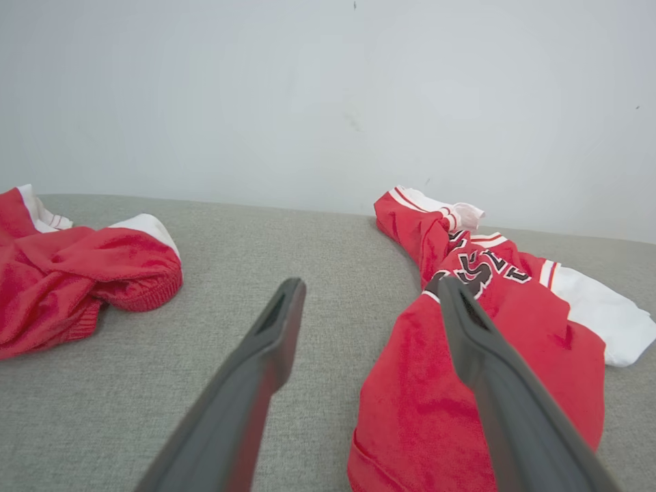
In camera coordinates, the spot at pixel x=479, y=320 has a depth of 8.1 cm.
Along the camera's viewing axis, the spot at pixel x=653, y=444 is 17.8 cm out.
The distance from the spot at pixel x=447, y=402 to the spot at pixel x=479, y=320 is 11.5 cm.
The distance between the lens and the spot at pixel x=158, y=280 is 23.4 cm.
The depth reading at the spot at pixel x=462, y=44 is 49.5 cm.
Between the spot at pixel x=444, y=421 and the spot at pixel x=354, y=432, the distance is 4.7 cm.
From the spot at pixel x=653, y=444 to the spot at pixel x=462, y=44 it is 54.3 cm.
